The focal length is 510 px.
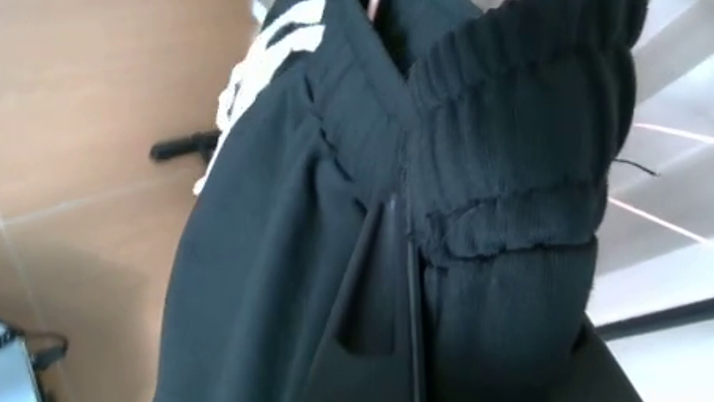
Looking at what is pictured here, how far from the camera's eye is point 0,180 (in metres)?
1.193

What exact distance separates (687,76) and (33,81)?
1398mm

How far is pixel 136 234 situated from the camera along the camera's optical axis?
1278 mm

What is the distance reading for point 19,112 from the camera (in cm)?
126.3

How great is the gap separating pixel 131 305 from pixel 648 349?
1097mm

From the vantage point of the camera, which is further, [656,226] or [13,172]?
[13,172]

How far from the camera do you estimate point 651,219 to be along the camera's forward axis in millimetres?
746

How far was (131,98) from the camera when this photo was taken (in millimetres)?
1404

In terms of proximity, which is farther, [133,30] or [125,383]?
[133,30]

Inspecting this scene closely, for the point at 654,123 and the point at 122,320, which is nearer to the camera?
the point at 654,123

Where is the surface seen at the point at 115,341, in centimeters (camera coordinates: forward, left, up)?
(117.0, 53.9, -31.6)

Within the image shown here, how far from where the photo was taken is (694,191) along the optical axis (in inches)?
26.50

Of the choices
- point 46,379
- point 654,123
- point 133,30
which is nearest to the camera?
point 654,123

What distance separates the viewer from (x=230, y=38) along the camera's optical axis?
5.271 ft

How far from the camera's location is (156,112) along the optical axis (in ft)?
4.654

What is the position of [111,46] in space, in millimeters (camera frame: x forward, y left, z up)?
(1434, 660, 415)

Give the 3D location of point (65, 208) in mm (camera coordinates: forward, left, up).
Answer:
(1232, 675, -20)

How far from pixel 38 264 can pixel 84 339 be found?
0.642ft

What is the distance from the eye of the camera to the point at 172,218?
52.26 inches

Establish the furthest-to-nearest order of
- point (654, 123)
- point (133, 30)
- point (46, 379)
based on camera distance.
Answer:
point (133, 30) > point (46, 379) > point (654, 123)

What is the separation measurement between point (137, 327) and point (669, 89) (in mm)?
1162

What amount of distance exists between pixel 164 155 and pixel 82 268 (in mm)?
345

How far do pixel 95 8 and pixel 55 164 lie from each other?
48.1 cm
